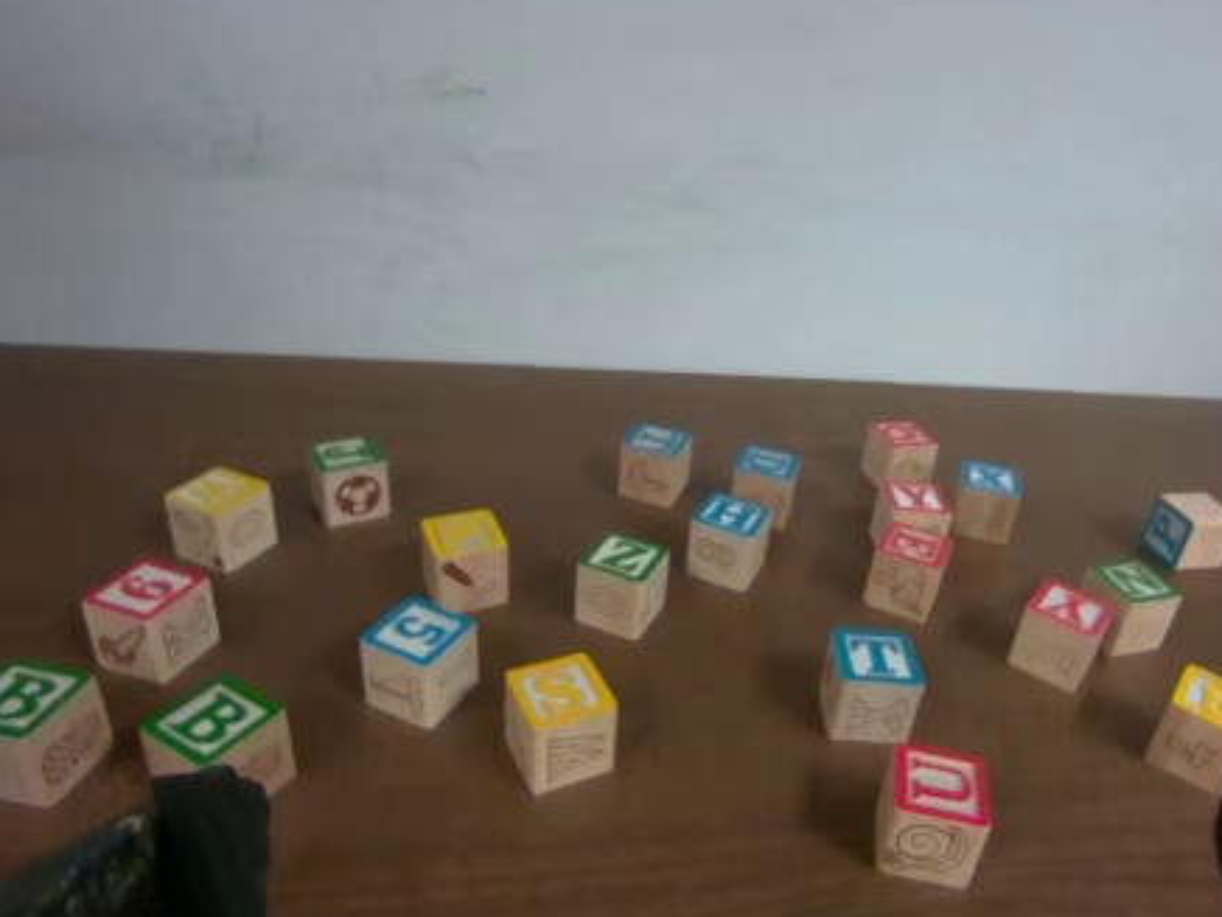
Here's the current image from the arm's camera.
Is the cube @ (x=419, y=646)'s width under 4 inches?
Yes.
